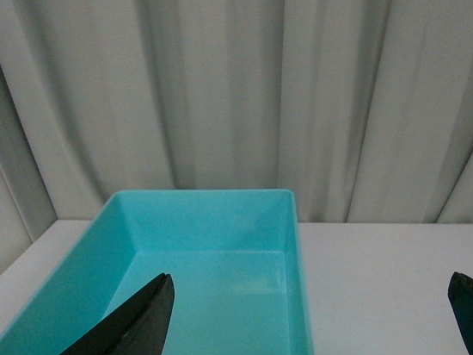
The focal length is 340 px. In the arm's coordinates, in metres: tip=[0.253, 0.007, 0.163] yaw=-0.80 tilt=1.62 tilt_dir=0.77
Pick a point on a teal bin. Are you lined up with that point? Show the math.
Teal bin: at (237, 347)
Spot straight below the gripper: below the picture
Error right in the picture: about -0.043 m
Error up in the picture: about 0.177 m
Picture right, in the arm's axes = (cos(yaw), sin(yaw)) = (cos(-0.80), sin(-0.80)) = (0.697, -0.717)
Picture up, in the arm's axes = (-sin(yaw), cos(yaw)) = (0.717, 0.697)
Move = error right * picture right + error up * picture up = -0.043 * (0.697, -0.717) + 0.177 * (0.717, 0.697) = (0.097, 0.154) m
New position = tip + move = (0.253, 0.007) + (0.097, 0.154) = (0.350, 0.161) m
Distance to move = sqrt(0.097^2 + 0.154^2) = 0.182 m
Lined up (within 0.02 m)? 0.182 >= 0.02, so no
